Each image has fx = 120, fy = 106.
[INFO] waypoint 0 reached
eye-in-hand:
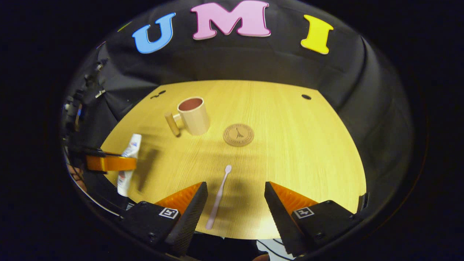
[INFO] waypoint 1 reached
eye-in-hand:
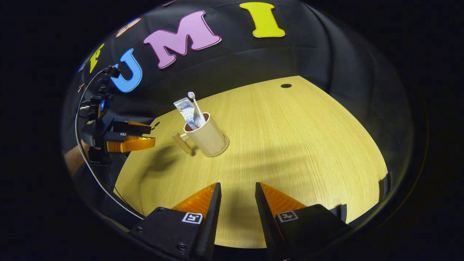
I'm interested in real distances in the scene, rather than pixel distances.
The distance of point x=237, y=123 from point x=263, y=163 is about 8 inches.
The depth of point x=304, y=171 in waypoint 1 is 7 inches.
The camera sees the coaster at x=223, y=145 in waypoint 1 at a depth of 12 inches.
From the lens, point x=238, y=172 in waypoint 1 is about 10 inches away.
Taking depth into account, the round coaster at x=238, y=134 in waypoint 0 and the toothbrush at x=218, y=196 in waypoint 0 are 8 inches apart.
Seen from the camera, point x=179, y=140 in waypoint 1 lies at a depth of 11 inches.
